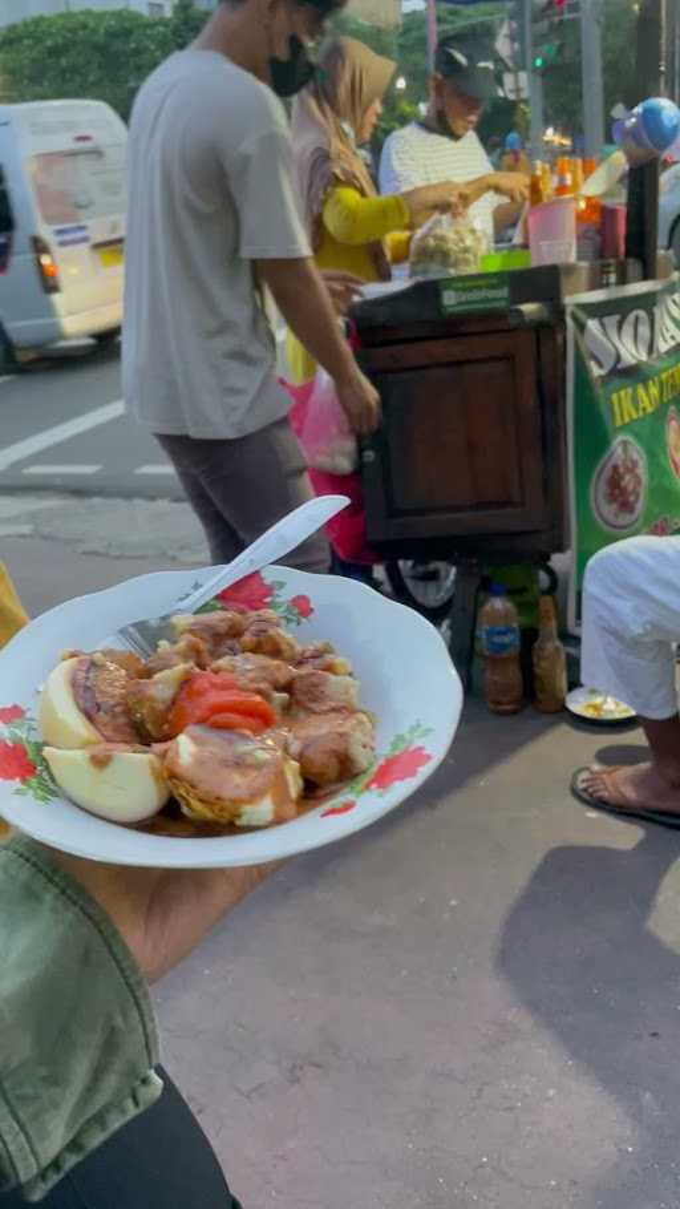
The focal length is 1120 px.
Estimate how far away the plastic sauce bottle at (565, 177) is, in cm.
392.4
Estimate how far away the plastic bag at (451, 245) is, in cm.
367.8
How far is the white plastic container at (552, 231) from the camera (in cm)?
362.7
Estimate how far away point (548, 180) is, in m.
3.89
